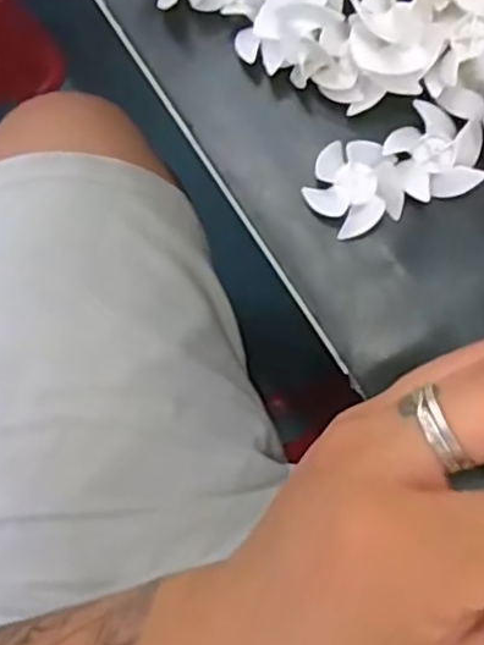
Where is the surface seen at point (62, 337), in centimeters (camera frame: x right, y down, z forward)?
(-10.3, 0.7, 43.4)

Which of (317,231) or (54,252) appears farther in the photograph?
(54,252)

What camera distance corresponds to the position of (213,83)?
0.323 m

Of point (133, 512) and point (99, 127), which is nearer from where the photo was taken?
point (133, 512)

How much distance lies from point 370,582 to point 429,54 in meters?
0.206

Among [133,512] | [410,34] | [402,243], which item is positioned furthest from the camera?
[133,512]

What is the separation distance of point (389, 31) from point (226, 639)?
0.216 metres

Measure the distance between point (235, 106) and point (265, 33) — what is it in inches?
1.56

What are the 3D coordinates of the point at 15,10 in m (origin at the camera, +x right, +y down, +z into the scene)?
(-0.324, -0.447, 1.017)

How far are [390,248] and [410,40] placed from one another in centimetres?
8.8

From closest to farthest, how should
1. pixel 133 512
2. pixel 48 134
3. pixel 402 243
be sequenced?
pixel 402 243 < pixel 133 512 < pixel 48 134

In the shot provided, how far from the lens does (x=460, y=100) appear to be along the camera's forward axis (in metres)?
0.297

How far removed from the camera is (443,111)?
29.8 cm

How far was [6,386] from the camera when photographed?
1.432 feet

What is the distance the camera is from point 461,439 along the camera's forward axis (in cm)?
16.7

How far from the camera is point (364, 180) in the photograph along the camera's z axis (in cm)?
29.9

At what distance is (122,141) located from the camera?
1.671ft

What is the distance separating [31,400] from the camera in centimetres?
43.3

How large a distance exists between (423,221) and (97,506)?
0.238 m

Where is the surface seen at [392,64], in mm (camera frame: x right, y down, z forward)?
(60, -103, 275)

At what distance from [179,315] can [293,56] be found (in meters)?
0.206

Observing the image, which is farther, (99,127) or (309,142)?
(99,127)

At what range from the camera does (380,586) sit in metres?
0.159
